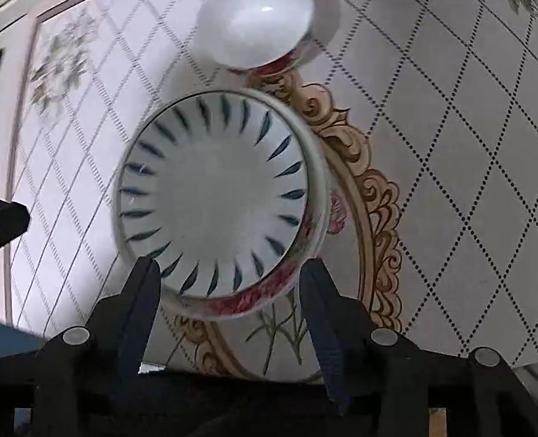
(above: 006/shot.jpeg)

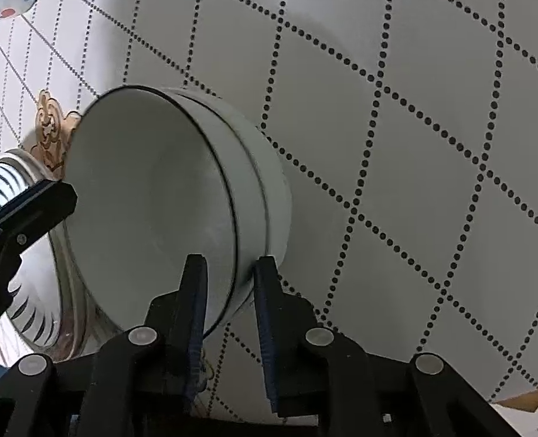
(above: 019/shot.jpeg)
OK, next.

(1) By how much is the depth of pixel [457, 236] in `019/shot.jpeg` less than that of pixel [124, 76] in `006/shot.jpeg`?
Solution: 233 millimetres.
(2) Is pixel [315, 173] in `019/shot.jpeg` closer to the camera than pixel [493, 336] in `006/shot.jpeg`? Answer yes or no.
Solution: Yes.
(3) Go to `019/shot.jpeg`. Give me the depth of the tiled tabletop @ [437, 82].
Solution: 145 millimetres.
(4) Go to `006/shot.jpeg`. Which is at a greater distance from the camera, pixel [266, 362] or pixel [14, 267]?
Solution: Pixel [14, 267].
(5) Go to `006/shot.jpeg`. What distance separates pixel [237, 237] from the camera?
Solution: 306 millimetres.
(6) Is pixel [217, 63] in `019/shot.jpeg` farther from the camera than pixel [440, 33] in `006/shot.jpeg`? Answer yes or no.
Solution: No.
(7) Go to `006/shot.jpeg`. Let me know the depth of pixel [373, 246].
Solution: 297 millimetres.
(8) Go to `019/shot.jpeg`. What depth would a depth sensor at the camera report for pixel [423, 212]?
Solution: 162 millimetres.
